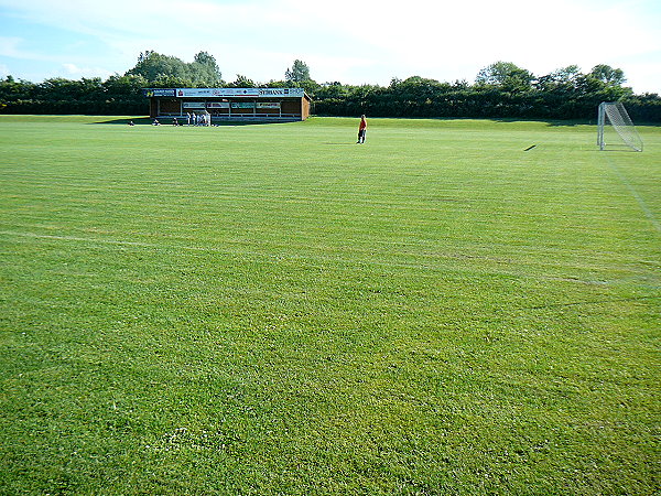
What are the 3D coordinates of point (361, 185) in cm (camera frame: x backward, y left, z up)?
(-1206, -76, 151)

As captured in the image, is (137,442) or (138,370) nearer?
(137,442)

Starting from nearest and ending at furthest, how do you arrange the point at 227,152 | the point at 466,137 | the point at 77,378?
1. the point at 77,378
2. the point at 227,152
3. the point at 466,137

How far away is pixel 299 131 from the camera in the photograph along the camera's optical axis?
135ft

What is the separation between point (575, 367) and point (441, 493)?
1797mm

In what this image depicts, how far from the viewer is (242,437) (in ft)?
9.70

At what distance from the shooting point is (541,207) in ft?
31.7

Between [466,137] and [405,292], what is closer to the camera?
[405,292]

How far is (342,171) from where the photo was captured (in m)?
14.7

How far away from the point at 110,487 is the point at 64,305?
281 centimetres

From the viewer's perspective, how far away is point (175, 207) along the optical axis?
9.39 meters

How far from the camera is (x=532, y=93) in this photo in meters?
61.0

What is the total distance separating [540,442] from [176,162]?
15.7 m

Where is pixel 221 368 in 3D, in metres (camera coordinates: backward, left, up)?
(-3.72, 0.81, -0.90)

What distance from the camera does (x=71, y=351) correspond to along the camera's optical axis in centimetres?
397

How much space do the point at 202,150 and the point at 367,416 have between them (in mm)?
20041

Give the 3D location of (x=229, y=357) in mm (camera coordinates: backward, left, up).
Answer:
(-3869, 787, -855)

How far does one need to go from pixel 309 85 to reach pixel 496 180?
208ft

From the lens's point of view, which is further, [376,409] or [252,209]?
[252,209]

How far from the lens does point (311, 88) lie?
7069 cm

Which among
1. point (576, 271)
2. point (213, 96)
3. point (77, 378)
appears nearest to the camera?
point (77, 378)

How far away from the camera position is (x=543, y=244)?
280 inches

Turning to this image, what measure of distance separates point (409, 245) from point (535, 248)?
174cm
